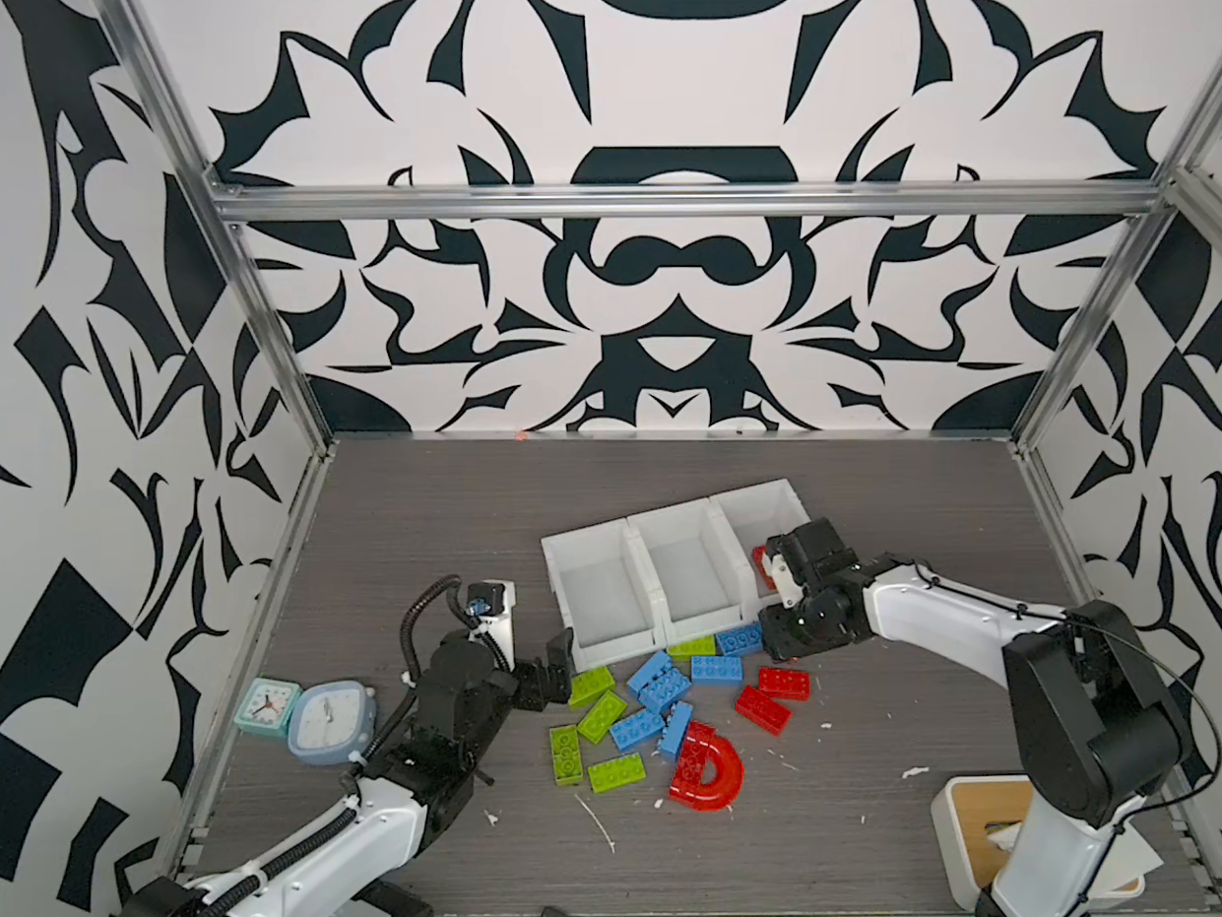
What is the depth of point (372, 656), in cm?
62.5
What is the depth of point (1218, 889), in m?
0.85
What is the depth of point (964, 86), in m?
0.87
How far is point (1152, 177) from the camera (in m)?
0.95
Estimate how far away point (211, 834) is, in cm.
84.8
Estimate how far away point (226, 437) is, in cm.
102.3
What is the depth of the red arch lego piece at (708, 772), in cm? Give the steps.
Edges: (698, 810), (719, 734)
Real span ≈ 9.1 cm
Span in pixels = √((719 − 698)² + (810 − 734)²) = 79 px
Focal length ≈ 750 px
Distance from the camera = focal length × real span / span in pixels = 750 × 9.1 / 79 = 86.4 cm
